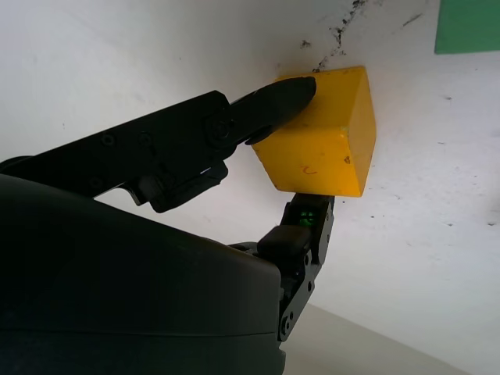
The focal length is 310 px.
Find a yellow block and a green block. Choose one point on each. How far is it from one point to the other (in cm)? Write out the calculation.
Yellow block: pixel (327, 141), depth ≈ 13.1 cm
Green block: pixel (469, 23), depth ≈ 7.5 cm
Difference across the image ≈ 3.0 cm
Depth difference = 13.1 − 7.5 = 5.6 cm
Distance = √(difference across the image² + depth difference²) = √(3.0² + 5.6²) = 6.4 cm
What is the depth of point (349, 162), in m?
0.137
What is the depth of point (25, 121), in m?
0.355
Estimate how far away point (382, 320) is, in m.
0.575
